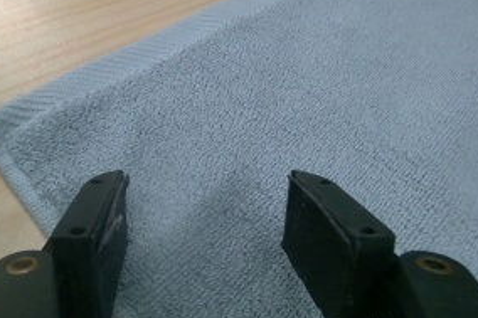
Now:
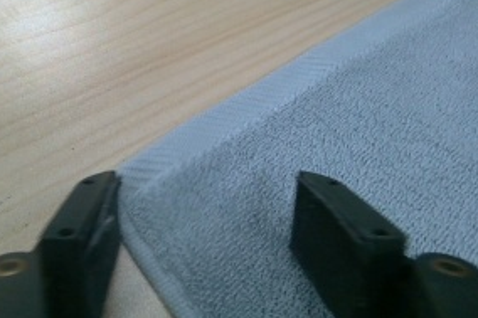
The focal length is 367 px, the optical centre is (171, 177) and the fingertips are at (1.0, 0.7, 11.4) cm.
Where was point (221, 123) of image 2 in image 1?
[109, 70]
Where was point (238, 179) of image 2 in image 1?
[118, 117]
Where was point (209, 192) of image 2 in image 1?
[89, 129]
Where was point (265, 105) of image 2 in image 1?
[154, 55]
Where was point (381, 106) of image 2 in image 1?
[262, 58]
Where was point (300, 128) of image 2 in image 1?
[185, 75]
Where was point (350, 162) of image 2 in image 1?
[229, 104]
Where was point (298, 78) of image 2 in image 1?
[189, 32]
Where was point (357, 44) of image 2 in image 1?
[249, 5]
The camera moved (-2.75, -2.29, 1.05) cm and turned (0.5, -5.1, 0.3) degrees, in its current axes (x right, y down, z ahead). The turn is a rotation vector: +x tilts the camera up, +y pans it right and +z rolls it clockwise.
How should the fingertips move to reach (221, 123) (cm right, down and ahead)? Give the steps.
In image 1: (109, 70)
Lens distortion: small
With the camera's turn undone = (109, 70) rotated by (-0.5, 5.1, -0.3) degrees = (142, 75)
Parallax in x = 142 - 221 = -79 px
Pixels from centre = 142 - 171 = -29 px
Depth = (focal length * move right - pixels from centre * move ahead) / parallax = (367 * (-2.75) - (-29) * 1.05) / (-79) = (-1009.25 - (-30.45)) / (-79) = -978.8 / (-79) = 12.4 cm
Right of the camera = (x - centre x) * depth / focal length = (221 - 171) * 12.4 / 367 = 1.7 cm
Down from the camera = (y - centre y) * depth / focal length = (123 - 177) * 12.4 / 367 = -1.8 cm
From the fingertips = (right, down, depth) - fingertips = (1.7, -1.8, 12.4) - (1.0, 0.7, 11.4) = (0.7, -2.5, 1.0) cm
Would the fingertips close on that exact spot? no
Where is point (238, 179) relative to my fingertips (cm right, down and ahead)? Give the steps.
In image 1: (118, 117)
Lens distortion: small
With the camera's turn undone = (118, 117) rotated by (-0.5, 5.1, -0.3) degrees = (151, 121)
Parallax in x = 151 - 238 = -87 px
Pixels from centre = 151 - 171 = -20 px
Depth = (focal length * move right - pixels from centre * move ahead) / parallax = (367 * (-2.75) - (-20) * 1.05) / (-87) = (-1009.25 - (-21)) / (-87) = -988.25 / (-87) = 11.4 cm
Right of the camera = (x - centre x) * depth / focal length = (238 - 171) * 11.4 / 367 = 2.1 cm
Down from the camera = (y - centre y) * depth / focal length = (179 - 177) * 11.4 / 367 = 0.1 cm
From the fingertips = (right, down, depth) - fingertips = (2.1, 0.1, 11.4) - (1.0, 0.7, 11.4) = (1.1, -0.6, 0.0) cm
Would the fingertips close on that exact spot? yes
